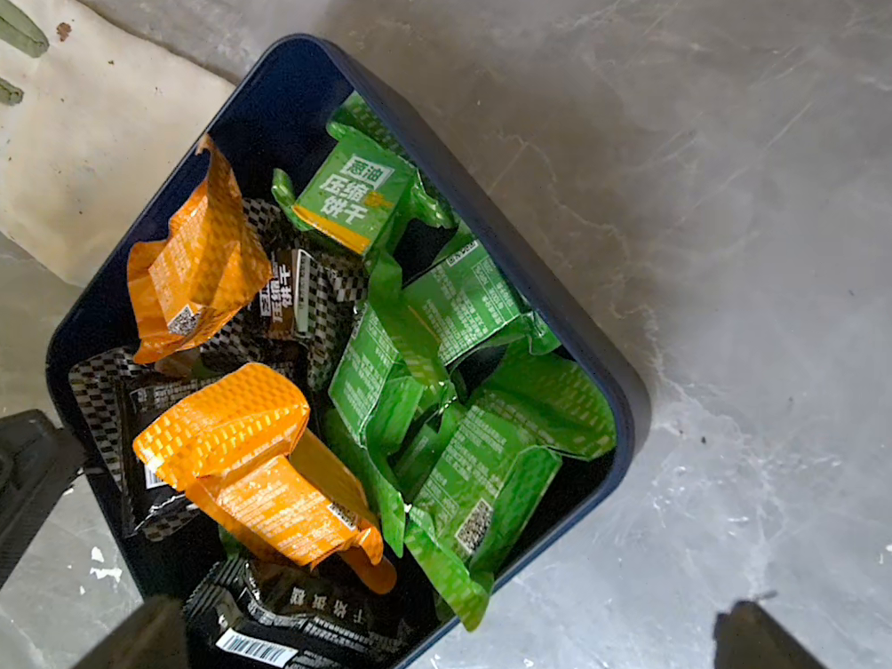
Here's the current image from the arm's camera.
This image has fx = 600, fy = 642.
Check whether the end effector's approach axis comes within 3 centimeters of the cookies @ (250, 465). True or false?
false
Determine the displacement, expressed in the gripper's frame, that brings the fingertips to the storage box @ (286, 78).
left by 6.0 centimeters, up by 5.2 centimeters and forward by 18.3 centimeters
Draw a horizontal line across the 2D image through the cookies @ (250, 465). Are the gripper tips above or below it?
below
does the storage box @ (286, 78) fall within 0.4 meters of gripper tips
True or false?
true
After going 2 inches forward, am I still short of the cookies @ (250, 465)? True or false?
true
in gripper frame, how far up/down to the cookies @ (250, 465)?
down by 5.3 centimeters
